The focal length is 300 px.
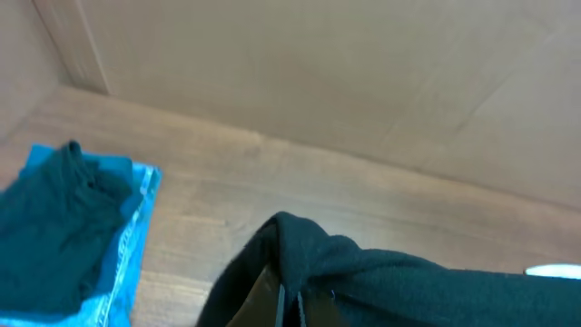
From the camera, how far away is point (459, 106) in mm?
628

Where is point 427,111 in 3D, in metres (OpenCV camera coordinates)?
(0.299, -0.117, 0.647)

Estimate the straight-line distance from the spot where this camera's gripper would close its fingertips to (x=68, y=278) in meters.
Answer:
0.464

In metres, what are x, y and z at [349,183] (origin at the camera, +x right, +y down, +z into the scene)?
(0.144, 0.048, 0.724)

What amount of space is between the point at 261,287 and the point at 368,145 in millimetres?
714

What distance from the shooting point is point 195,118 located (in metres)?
0.735

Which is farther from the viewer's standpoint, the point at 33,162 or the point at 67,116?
the point at 67,116

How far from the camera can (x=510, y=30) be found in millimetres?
499

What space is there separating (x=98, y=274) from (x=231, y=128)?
0.418 metres

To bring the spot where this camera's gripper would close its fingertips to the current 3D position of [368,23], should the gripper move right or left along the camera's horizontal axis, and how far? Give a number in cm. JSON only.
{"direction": "right", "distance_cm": 13.6}

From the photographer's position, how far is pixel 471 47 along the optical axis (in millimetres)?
529

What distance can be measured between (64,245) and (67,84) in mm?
461

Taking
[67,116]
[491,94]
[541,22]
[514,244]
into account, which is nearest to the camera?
[541,22]

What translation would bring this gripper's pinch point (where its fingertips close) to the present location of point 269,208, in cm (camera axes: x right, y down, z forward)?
(-4.7, 6.1, 54.1)

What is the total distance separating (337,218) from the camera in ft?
2.163

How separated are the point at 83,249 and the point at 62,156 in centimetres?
15.5

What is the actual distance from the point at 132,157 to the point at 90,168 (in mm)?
147

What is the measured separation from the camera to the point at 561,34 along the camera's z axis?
49.7cm

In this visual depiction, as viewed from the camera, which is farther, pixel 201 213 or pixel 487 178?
pixel 487 178

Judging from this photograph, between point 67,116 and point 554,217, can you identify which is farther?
point 554,217

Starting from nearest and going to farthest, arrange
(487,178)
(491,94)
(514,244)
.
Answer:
(491,94)
(514,244)
(487,178)

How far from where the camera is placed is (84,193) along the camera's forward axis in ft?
1.492

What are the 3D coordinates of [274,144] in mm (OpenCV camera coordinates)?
(-42, -49, 743)

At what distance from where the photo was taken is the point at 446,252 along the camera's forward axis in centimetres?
67.2

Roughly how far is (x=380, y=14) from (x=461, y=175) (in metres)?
0.518

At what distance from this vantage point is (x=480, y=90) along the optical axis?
0.594 meters

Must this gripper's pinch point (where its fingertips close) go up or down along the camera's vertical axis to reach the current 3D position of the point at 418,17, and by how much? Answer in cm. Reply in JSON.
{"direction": "up", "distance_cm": 28.3}
